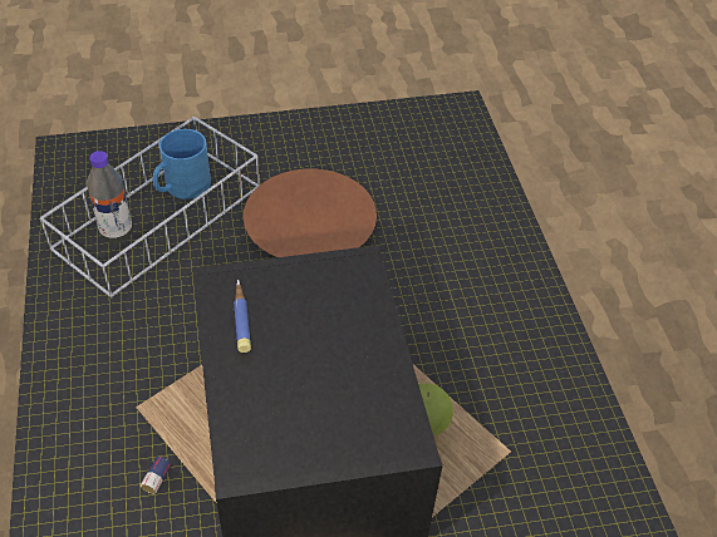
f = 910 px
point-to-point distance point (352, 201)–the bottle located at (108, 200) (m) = 0.5
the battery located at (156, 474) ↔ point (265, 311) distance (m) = 0.3
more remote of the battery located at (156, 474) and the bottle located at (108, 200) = bottle
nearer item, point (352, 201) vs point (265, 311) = point (265, 311)
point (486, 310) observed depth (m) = 1.6
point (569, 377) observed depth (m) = 1.5
